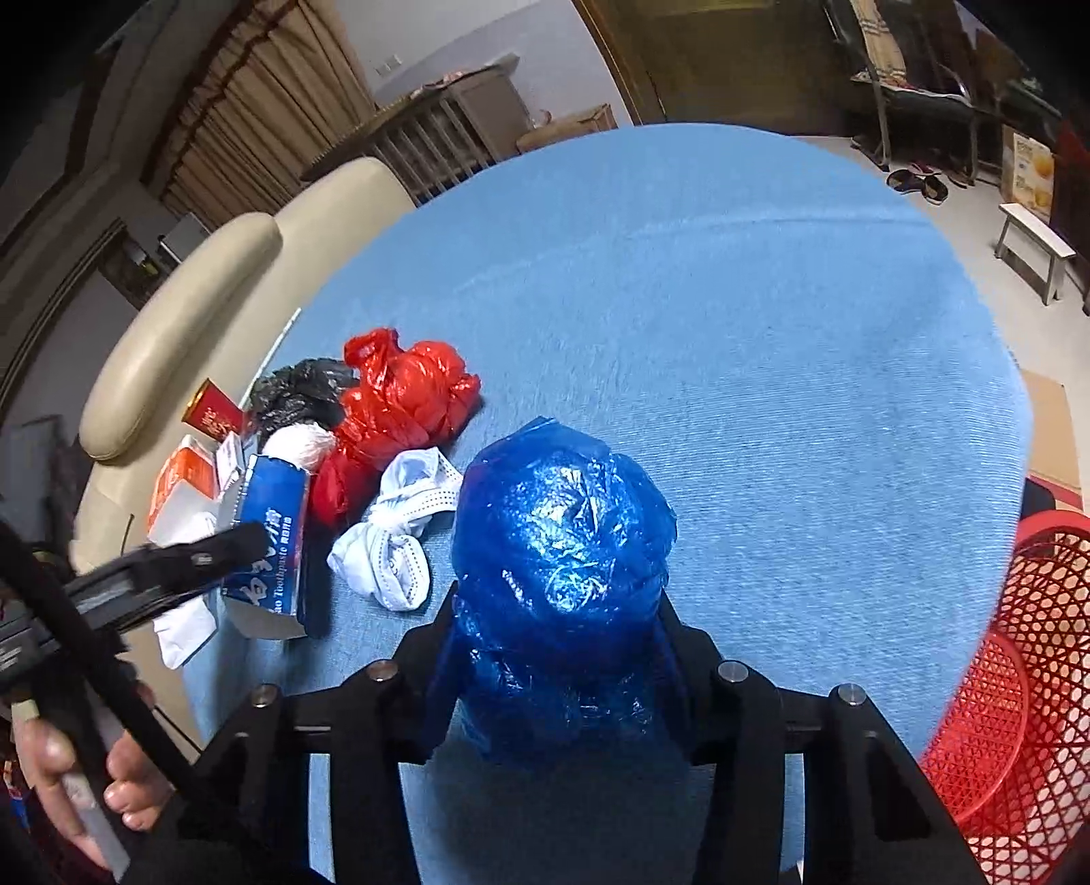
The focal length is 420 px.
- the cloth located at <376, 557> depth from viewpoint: 6.3 in
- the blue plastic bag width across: 1.9 in
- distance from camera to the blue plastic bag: 3.6 in
